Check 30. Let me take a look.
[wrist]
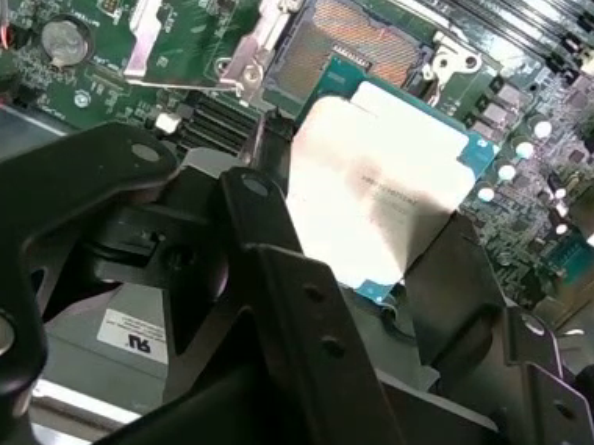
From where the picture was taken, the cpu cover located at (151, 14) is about 21.8 cm away.
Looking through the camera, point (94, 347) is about 21.4 cm away.
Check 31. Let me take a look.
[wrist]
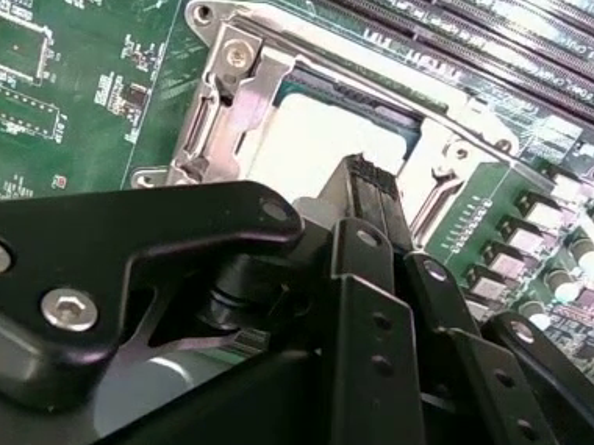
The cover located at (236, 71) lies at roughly 17.1 cm from the camera.
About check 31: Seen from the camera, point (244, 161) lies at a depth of 18.3 cm.
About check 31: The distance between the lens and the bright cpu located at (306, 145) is 17.8 cm.
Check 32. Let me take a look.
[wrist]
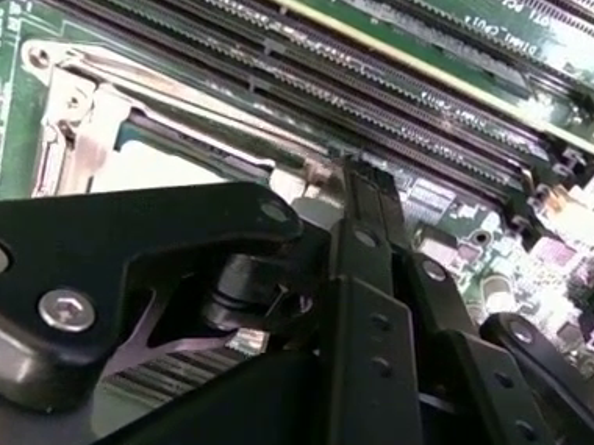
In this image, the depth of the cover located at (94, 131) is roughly 16.3 cm.
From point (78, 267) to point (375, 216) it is 7.4 cm.
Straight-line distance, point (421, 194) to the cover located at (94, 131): 8.8 cm.
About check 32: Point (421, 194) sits 16.6 cm from the camera.
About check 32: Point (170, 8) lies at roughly 14.5 cm from the camera.
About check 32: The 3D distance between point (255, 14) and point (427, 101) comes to 4.6 cm.
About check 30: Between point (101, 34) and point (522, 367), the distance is 24.0 cm.
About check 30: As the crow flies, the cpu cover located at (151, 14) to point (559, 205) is 21.6 cm.
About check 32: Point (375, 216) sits 13.9 cm from the camera.
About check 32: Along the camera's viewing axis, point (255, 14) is 14.4 cm out.
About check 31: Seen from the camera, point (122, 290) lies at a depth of 8.0 cm.
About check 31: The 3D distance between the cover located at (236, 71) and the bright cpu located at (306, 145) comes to 2.9 cm.
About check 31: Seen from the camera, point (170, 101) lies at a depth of 18.2 cm.
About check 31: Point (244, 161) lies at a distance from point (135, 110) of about 3.6 cm.
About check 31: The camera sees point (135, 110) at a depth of 18.4 cm.
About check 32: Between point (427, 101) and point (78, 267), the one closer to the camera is point (78, 267).
